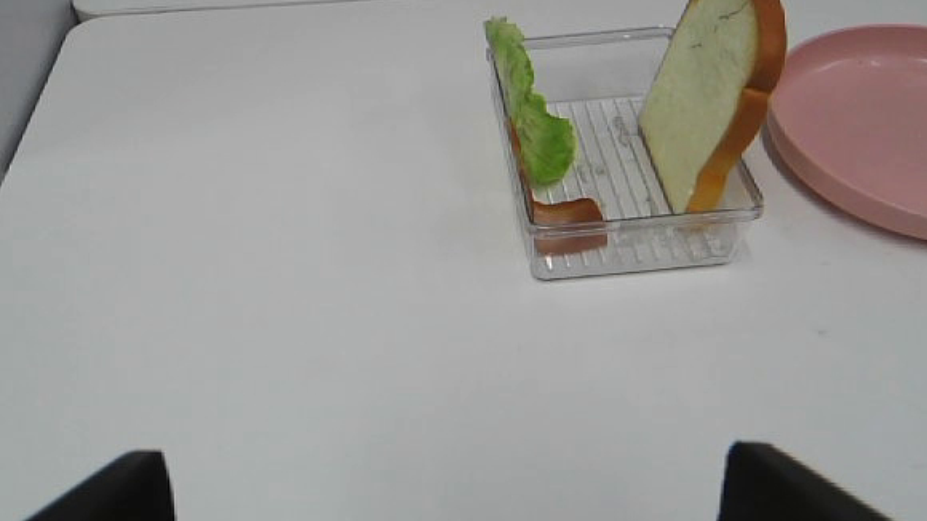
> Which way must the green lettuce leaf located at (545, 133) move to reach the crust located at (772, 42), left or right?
right
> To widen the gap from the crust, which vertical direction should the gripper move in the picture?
down
